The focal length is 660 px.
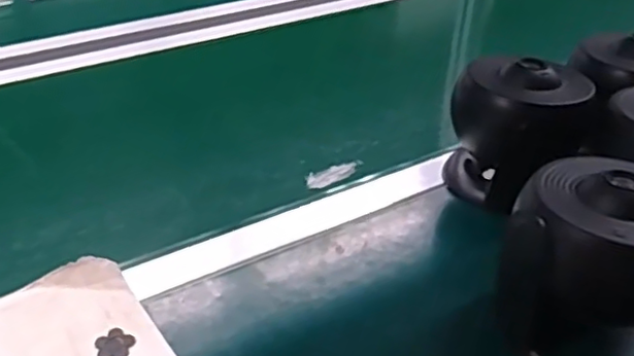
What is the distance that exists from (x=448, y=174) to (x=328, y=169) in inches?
4.58

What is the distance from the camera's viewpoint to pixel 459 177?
64.6cm

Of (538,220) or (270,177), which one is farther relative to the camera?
(270,177)

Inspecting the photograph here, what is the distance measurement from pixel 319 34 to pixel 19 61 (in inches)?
16.89

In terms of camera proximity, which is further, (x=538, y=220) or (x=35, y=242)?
(x=35, y=242)

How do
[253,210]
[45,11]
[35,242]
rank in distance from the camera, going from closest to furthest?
1. [35,242]
2. [253,210]
3. [45,11]

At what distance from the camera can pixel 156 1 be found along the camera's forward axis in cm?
137.0

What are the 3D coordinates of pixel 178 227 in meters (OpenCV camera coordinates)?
(-0.120, 0.043, 0.563)

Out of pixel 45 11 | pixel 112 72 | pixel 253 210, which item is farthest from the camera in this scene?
pixel 45 11

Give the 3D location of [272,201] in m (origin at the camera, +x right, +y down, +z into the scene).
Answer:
(-0.042, 0.021, 0.608)

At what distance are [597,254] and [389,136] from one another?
313 millimetres

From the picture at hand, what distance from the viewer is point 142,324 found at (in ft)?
1.510

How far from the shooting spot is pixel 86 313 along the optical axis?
1.514ft

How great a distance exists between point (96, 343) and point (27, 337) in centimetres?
4.9

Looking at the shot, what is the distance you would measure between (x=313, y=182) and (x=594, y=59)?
290 mm

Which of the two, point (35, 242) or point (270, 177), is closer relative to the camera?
point (35, 242)

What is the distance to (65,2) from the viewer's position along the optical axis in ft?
4.342

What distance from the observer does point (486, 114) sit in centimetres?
58.6

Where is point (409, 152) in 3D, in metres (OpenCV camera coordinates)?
(0.095, -0.027, 0.694)

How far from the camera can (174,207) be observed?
58.3 cm

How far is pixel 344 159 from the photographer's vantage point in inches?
26.27

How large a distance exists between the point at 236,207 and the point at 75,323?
0.616 feet

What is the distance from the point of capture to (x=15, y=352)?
16.91 inches
